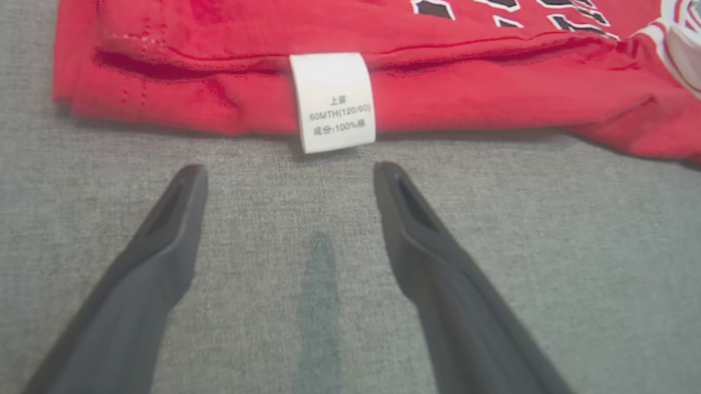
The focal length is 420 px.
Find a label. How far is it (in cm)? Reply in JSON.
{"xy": [330, 74], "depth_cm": 13.1}
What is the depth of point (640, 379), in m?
0.157
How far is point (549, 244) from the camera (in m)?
0.161
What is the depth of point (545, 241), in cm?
16.0
